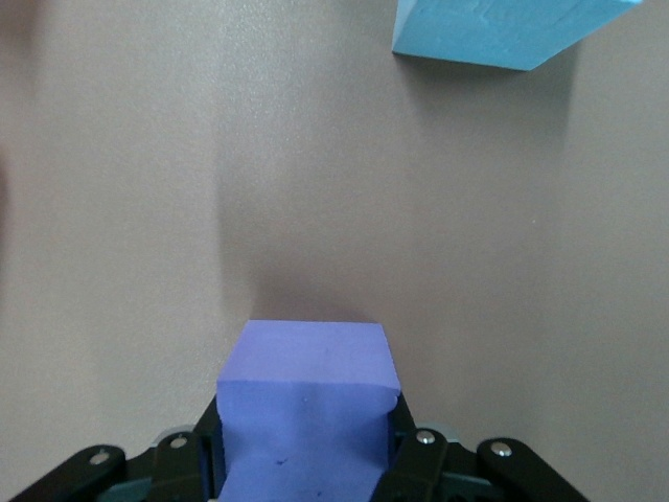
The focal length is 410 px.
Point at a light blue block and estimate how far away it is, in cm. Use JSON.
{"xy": [507, 33], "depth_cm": 13.7}
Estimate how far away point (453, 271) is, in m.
0.180
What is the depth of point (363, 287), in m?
0.181
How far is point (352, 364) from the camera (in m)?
0.137
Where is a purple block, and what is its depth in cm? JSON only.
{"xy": [307, 394], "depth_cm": 12.4}
